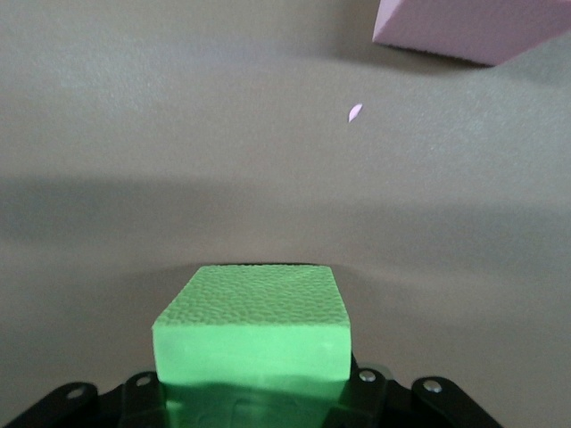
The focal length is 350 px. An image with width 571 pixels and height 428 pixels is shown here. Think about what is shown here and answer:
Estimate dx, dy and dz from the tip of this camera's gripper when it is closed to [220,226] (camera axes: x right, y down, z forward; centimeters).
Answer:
(-2.2, -5.4, 0.6)

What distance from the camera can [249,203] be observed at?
168 millimetres

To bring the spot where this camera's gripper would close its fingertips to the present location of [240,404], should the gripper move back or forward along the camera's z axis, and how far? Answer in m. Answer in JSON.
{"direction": "back", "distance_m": 0.060}

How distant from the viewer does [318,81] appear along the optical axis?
0.519ft

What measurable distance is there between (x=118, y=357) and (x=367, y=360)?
0.13 metres

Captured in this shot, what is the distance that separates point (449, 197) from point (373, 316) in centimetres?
7.0

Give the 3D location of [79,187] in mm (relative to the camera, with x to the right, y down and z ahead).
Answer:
(-102, -14, 168)

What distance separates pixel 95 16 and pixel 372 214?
0.514ft

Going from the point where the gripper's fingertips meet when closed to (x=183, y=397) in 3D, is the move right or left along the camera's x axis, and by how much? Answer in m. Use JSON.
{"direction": "left", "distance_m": 0.021}

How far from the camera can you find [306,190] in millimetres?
167

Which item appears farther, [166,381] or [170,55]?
[170,55]

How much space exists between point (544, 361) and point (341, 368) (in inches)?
5.75

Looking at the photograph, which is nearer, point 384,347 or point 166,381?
point 166,381

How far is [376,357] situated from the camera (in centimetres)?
18.1

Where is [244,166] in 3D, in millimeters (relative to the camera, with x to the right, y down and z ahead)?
(-21, -23, 165)

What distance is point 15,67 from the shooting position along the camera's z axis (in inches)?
6.24

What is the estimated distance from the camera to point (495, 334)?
178 mm

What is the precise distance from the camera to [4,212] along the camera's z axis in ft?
0.56

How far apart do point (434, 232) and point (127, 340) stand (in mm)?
168

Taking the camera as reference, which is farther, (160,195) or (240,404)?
(160,195)

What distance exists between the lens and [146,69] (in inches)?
6.23

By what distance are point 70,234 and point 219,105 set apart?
0.325ft

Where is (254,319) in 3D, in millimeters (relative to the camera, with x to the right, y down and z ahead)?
(-10, 31, 104)

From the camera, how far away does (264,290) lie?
0.13m

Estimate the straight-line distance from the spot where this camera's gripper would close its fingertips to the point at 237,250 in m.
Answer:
0.04
